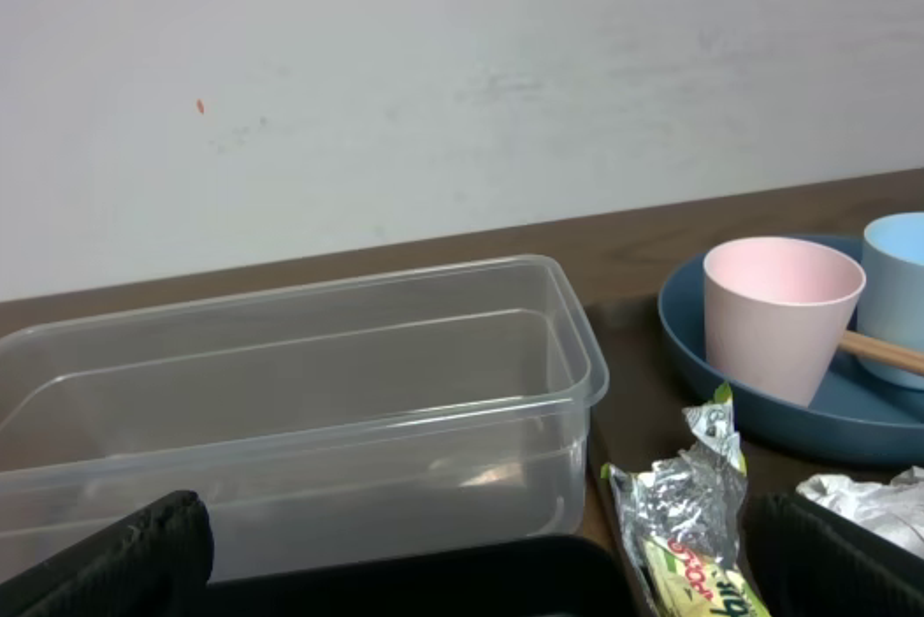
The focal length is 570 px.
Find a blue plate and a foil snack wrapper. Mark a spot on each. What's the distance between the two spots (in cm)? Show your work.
Blue plate: at (870, 422), depth: about 25.0 cm
Foil snack wrapper: at (678, 500), depth: about 26.7 cm
Difference across the image: about 8.8 cm
Depth difference = 26.7 - 25.0 = 1.7 cm
Total distance = sqrt(difference across the image^2 + depth difference^2) = sqrt(8.8^2 + 1.7^2) = 9.0 cm
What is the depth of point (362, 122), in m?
0.541
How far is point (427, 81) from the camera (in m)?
0.530
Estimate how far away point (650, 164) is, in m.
0.589
